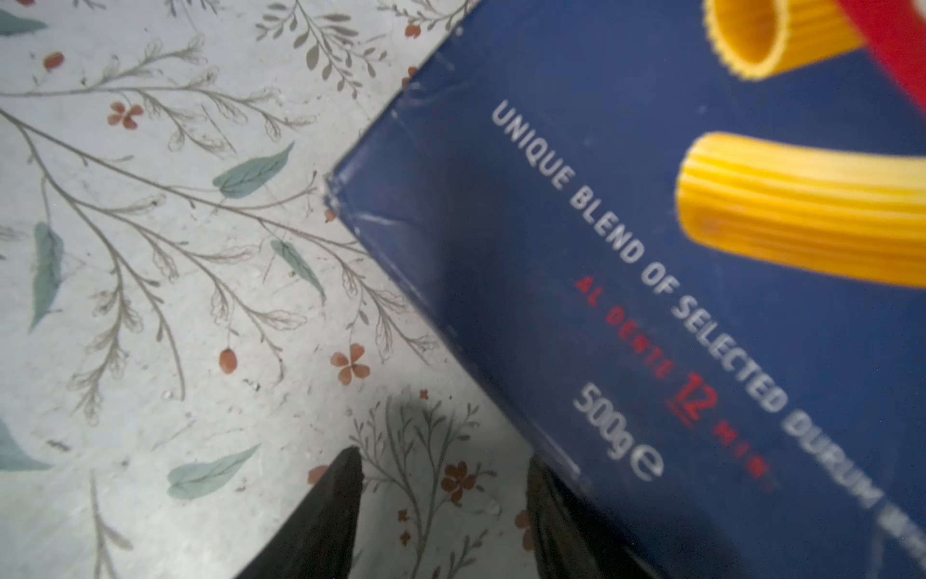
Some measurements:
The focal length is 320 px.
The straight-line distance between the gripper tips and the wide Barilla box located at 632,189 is 84mm.
